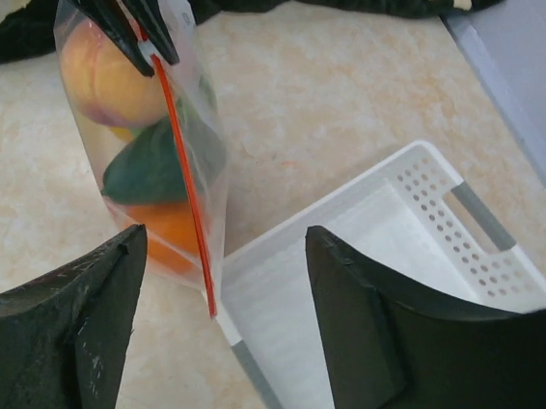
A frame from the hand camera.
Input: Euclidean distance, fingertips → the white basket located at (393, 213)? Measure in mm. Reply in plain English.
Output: The gap from the gripper tips to the white basket located at (393, 213) is around 372 mm.
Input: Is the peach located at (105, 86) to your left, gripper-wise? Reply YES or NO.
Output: YES
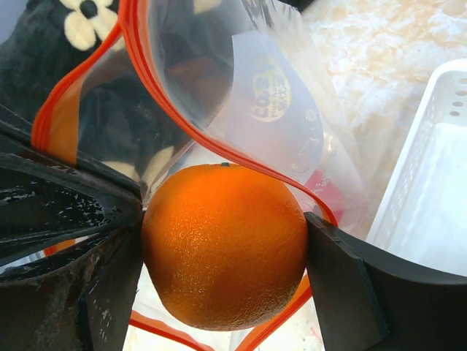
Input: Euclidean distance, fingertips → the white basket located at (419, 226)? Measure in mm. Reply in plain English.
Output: The gap from the gripper tips to the white basket located at (419, 226) is around 225 mm.
